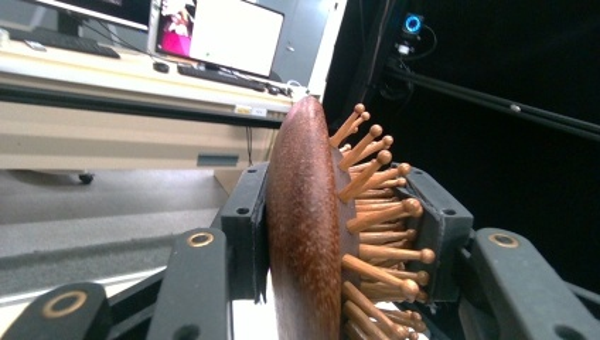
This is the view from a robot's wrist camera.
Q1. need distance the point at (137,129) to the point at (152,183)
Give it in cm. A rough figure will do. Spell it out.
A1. Sixty-seven centimetres

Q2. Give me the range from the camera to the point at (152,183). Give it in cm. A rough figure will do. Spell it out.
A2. One hundred eighty-five centimetres

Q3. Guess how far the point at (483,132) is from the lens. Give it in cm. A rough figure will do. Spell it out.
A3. One hundred thirteen centimetres

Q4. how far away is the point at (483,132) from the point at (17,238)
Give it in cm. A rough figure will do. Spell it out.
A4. One hundred eighty-six centimetres

